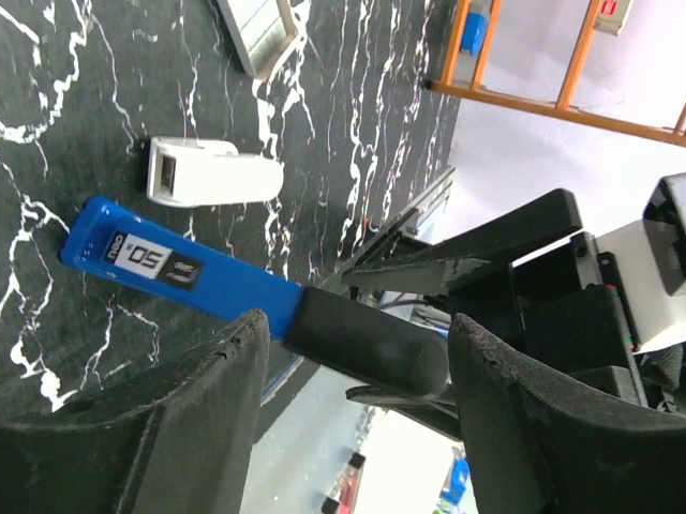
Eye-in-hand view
[request] Guess how far the spot at (520, 313) is from the lens.
A. 0.237 metres
B. 0.123 metres
[reply] A
[request] In three-dimensional space, how far apart are the spot at (404, 165) and the spot at (635, 195)?
A. 0.213 metres
B. 0.743 metres
C. 0.398 metres
[reply] C
[request] From the camera's point of view, is the spot at (404, 165) more than 0.8 metres away?
A. No
B. Yes
[reply] A
[request] Which one's further back, the spot at (273, 407) or the spot at (568, 127)?
A. the spot at (568, 127)
B. the spot at (273, 407)
[reply] A
[request] Estimate how far from the lens the spot at (549, 236) is.
A. 0.220 metres
B. 0.423 metres
[reply] A
